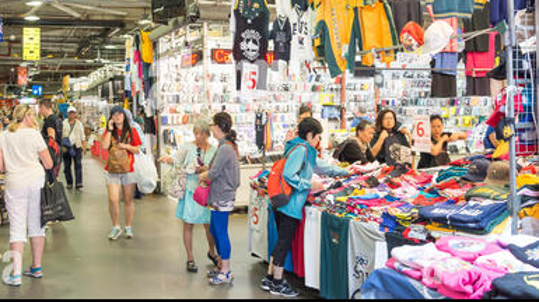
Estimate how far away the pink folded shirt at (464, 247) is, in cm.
244.9
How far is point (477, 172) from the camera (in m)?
4.188
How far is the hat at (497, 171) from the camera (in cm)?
359.2
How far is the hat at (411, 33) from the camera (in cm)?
476.2
